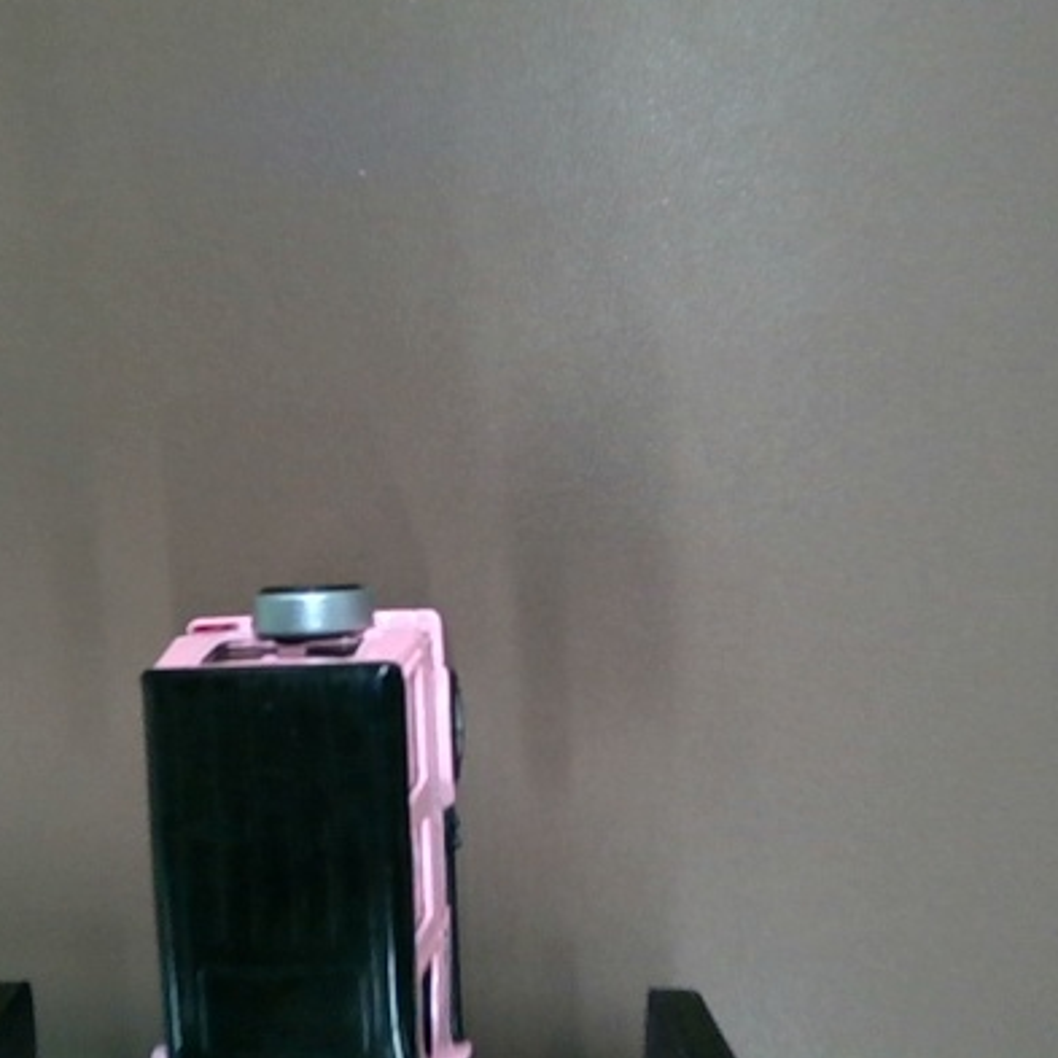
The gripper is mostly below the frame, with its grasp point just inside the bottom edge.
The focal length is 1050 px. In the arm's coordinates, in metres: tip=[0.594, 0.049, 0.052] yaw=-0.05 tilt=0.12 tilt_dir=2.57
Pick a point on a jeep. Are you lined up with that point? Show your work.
Jeep: at (310, 924)
Where the gripper would land: (349, 1010)
Error right in the picture ~ -0.001 m
Error up in the picture ~ 0.022 m
Picture right, in the arm's axes = (cos(yaw), sin(yaw)) = (cos(-0.05), sin(-0.05)) = (0.999, -0.050)
Picture up, in the arm's axes = (-sin(yaw), cos(yaw)) = (0.050, 0.999)
Move = error right * picture right + error up * picture up = -0.001 * (0.999, -0.050) + 0.022 * (0.050, 0.999) = (0.000, 0.022) m
Target = tip + move = (0.594, 0.049) + (0.000, 0.022) = (0.594, 0.071) m
Length of the move = sqrt(0.000**2 + 0.022**2) = 0.022 m
Lined up (within 0.02 m)? 0.022 >= 0.02, so no
